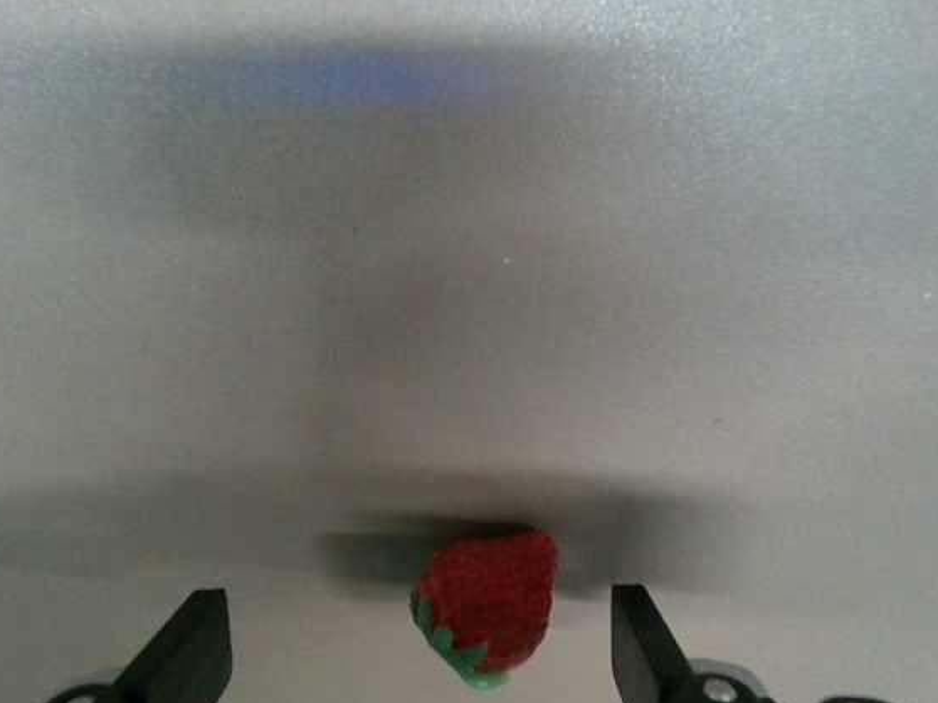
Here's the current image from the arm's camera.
> need width of the strawberry seen at (481,597)
Measure in cm. Round it. Use a full sentence.
In reality, the strawberry seen at (481,597) is 4 cm wide.
> Estimate depth: the strawberry seen at (481,597). Measure in cm. Round it. Use a full sentence.
Seen from the camera, the strawberry seen at (481,597) lies at a depth of 14 cm.
